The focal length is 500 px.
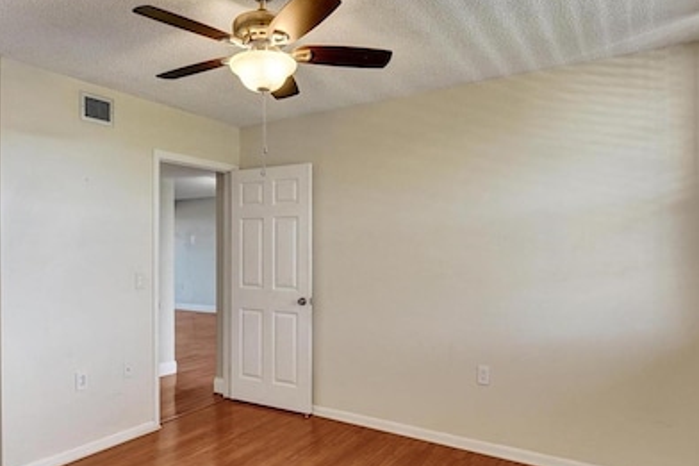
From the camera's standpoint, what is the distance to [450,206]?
139 inches

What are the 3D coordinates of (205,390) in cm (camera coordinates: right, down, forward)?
(-138, 150, 468)

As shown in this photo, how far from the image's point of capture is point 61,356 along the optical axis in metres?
3.05

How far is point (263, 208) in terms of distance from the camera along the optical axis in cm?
425

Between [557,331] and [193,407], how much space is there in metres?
2.90

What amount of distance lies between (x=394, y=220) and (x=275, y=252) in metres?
1.08

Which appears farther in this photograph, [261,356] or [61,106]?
[261,356]

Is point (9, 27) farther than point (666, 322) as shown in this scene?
No

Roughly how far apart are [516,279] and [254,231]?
7.07 ft

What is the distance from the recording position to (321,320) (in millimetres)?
4018

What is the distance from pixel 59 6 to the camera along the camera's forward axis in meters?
2.22

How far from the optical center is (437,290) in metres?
3.55

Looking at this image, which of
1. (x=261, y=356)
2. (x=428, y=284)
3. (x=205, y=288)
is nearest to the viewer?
(x=428, y=284)

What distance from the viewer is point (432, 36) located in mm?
2694

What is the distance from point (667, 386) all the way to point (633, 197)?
3.46ft

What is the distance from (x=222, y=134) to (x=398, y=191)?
1.68m

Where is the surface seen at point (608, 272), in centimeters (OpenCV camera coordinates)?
(149, 23, 305)

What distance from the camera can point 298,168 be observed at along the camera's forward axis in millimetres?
4074

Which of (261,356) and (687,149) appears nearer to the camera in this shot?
(687,149)

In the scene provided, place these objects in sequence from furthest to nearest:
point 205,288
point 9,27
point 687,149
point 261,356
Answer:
point 205,288 → point 261,356 → point 687,149 → point 9,27

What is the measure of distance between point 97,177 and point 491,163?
8.67ft

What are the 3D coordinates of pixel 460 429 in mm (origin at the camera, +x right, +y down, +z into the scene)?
(739, 1329, 3447)

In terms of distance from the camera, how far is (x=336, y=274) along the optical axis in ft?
13.0
